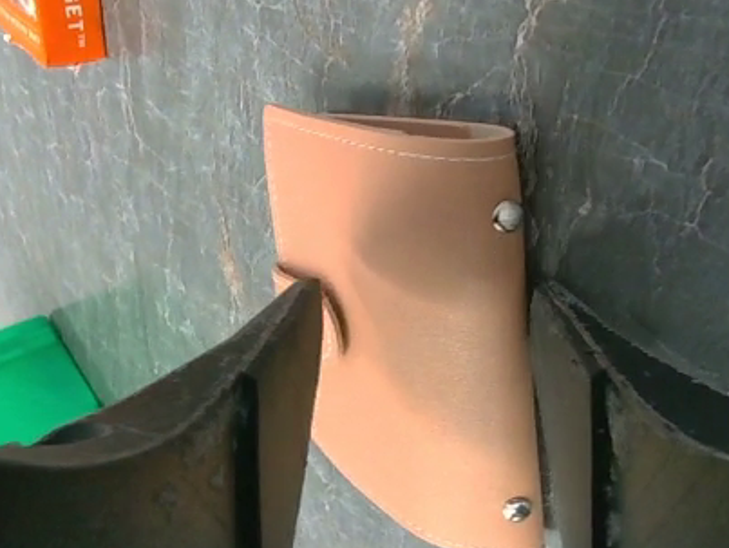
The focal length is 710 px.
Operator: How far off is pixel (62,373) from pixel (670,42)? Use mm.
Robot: 484 mm.
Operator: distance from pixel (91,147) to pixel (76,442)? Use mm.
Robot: 300 mm.
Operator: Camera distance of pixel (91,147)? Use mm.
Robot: 347 mm.
